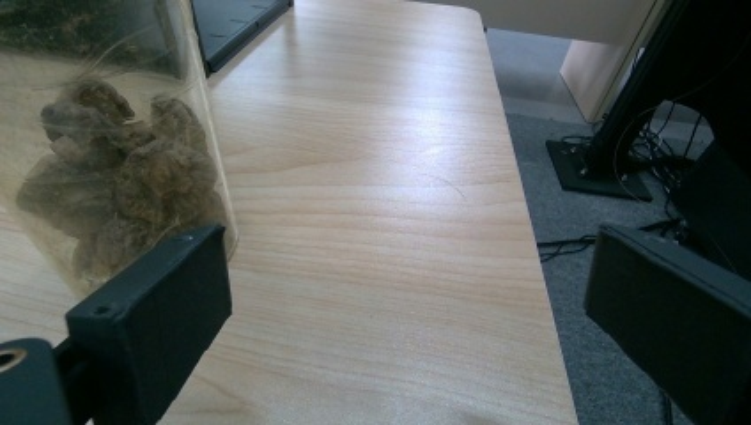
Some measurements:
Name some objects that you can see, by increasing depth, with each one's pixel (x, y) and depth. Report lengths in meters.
1. brown dried mushroom: [92, 92]; 0.092 m
2. brown dried mushroom: [80, 135]; 0.095 m
3. clear plastic container: [108, 142]; 0.099 m
4. brown dried mushroom: [135, 135]; 0.103 m
5. brown dried mushroom: [75, 202]; 0.104 m
6. brown dried mushroom: [170, 117]; 0.107 m
7. brown dried mushroom: [160, 181]; 0.113 m
8. brown dried mushroom: [119, 241]; 0.115 m
9. black monitor stand: [698, 57]; 1.062 m
10. black cable: [665, 227]; 1.192 m

